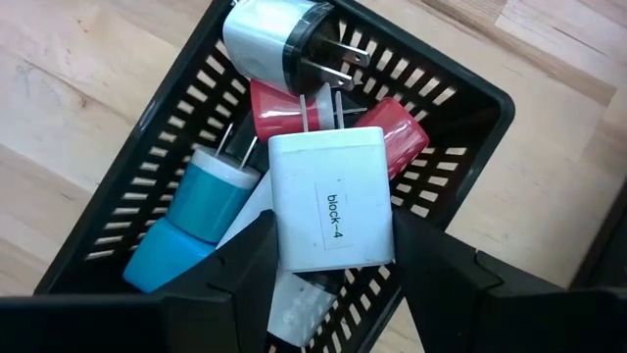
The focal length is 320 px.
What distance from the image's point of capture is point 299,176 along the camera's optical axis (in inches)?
4.26

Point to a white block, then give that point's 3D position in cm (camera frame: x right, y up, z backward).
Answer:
(333, 196), at (0.7, -0.7, -10.7)

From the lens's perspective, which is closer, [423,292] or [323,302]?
[423,292]

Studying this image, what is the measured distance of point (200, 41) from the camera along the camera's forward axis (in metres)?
0.114

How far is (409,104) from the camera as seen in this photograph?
14.3 centimetres

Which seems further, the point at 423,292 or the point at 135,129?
the point at 135,129

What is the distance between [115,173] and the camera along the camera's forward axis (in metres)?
0.114

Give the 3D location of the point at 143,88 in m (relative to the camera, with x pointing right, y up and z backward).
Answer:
(-0.090, 0.046, -0.170)

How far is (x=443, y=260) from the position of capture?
7.1 cm

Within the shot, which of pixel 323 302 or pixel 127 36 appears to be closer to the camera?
pixel 323 302

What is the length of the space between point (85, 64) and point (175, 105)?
92 millimetres

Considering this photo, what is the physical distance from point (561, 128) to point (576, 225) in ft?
0.165

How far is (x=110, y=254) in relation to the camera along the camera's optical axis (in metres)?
0.130

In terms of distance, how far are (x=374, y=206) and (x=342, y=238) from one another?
1.5 centimetres

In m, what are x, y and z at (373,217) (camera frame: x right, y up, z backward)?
(0.020, -0.014, -0.106)

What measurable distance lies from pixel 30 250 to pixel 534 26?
29.3 cm

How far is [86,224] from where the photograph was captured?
0.376 ft

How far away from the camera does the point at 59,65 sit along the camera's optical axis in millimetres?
171
